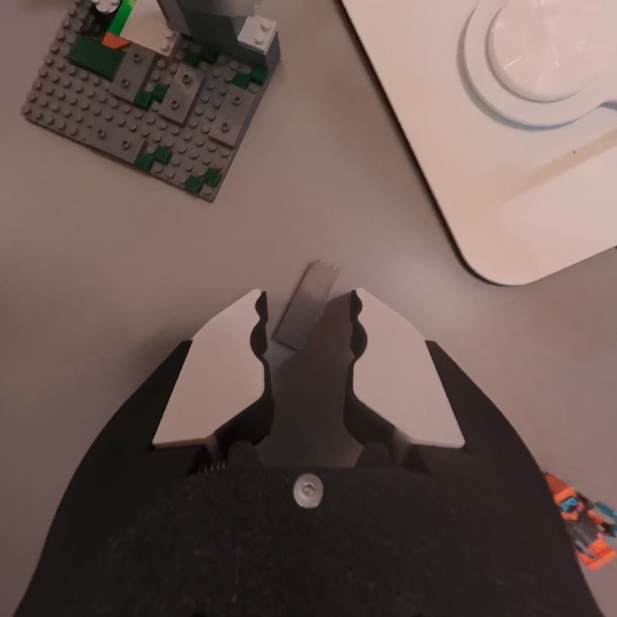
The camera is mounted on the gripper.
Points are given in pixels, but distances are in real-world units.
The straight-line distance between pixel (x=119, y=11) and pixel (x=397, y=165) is nineteen centimetres.
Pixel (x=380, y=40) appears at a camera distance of fifteen centimetres.
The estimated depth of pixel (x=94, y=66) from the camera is fifteen centimetres.
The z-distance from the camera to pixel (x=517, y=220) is fourteen centimetres.
